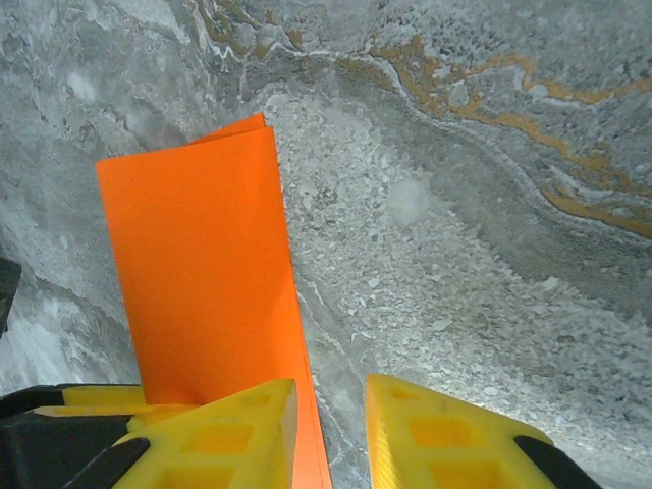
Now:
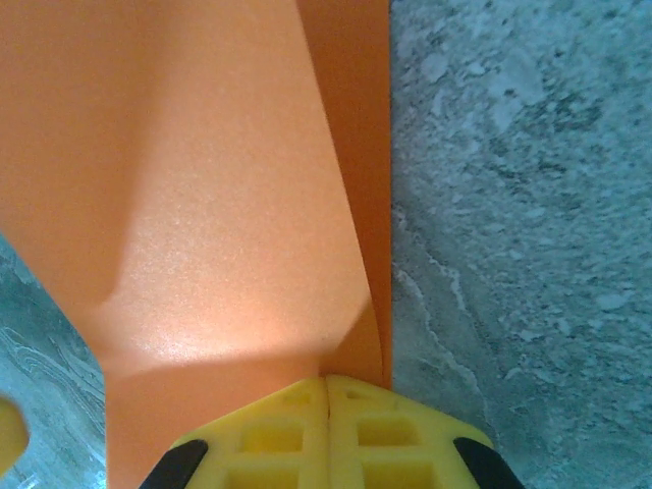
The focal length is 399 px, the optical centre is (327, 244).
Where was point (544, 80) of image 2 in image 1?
[315, 185]
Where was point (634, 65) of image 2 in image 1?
[339, 173]
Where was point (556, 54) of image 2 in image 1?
[315, 174]
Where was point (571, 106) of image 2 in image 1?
[327, 193]
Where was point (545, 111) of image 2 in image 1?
[320, 197]
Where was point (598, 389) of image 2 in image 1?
[388, 336]
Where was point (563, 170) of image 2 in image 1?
[334, 222]
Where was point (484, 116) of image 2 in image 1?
[301, 205]
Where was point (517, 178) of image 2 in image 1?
[320, 230]
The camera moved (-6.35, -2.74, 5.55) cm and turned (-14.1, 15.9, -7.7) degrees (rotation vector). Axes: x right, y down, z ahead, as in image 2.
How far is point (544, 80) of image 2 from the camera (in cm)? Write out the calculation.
Same point in image 1: (315, 185)
Lens distortion: small
Without the rotation = (315, 185) rotated by (14.1, -15.9, 7.7) degrees = (211, 63)
Shift in x = 211 - 544 = -333 px
Pixels from centre = 211 - 327 = -116 px
Depth = (focal length · move right - pixels from centre · move ahead) / shift = (399 · (-6.35) - (-116) · 5.55) / (-333) = (-2533.65 - (-643.8)) / (-333) = -1889.85 / (-333) = 5.7 cm
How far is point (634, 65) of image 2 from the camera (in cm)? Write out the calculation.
Same point in image 1: (339, 173)
Lens distortion: small
Without the rotation = (339, 173) rotated by (14.1, -15.9, 7.7) degrees = (240, 55)
Shift in x = 240 - 634 = -394 px
Pixels from centre = 240 - 327 = -87 px
Depth = (focal length · move right - pixels from centre · move ahead) / shift = (399 · (-6.35) - (-87) · 5.55) / (-394) = (-2533.65 - (-482.85)) / (-394) = -2050.8 / (-394) = 5.2 cm
